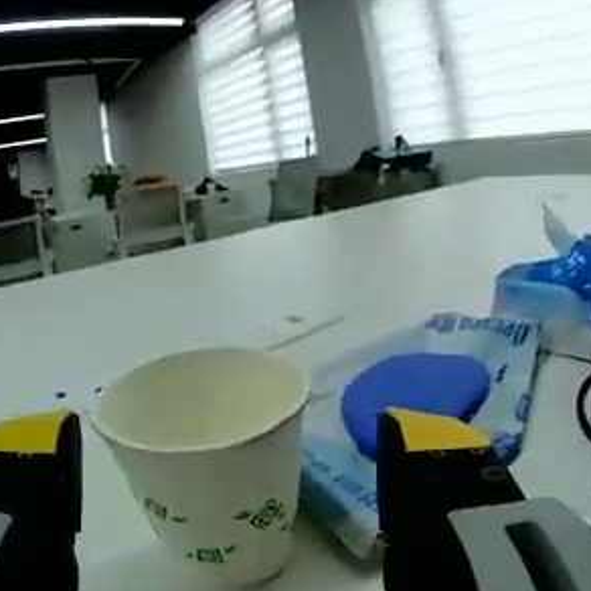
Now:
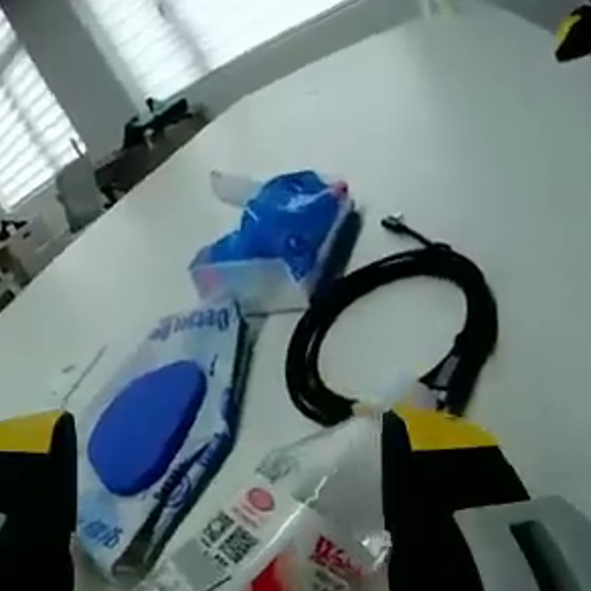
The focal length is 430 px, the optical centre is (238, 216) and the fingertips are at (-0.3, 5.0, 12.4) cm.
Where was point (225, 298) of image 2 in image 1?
[529, 316]
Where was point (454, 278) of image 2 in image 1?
out of view
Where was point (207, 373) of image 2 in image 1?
[493, 377]
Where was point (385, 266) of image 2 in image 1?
out of view
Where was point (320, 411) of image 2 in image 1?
out of view
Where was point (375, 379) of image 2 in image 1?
out of view
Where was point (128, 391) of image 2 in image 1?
[397, 361]
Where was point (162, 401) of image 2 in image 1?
[442, 385]
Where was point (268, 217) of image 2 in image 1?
[588, 262]
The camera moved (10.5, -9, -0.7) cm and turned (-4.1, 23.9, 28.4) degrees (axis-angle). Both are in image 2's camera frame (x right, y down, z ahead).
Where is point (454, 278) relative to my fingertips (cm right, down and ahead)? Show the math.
In image 1: out of view, so can't triangulate
Estimated depth ~ 23.3 cm
Right of the camera ~ 13.0 cm
Down from the camera ~ 3.7 cm
Offset = (right, down, depth) - fingertips = (13.0, 3.7, 23.3) - (-0.3, 5.0, 12.4) = (13.3, -1.3, 10.9) cm
Between the fingers? no
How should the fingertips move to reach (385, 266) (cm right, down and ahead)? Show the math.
In image 1: out of view, so can't triangulate
Estimated depth ~ 27.6 cm
Right of the camera ~ 9.9 cm
Down from the camera ~ 3.3 cm
Offset = (right, down, depth) - fingertips = (9.9, 3.3, 27.6) - (-0.3, 5.0, 12.4) = (10.2, -1.7, 15.2) cm
Between the fingers? no
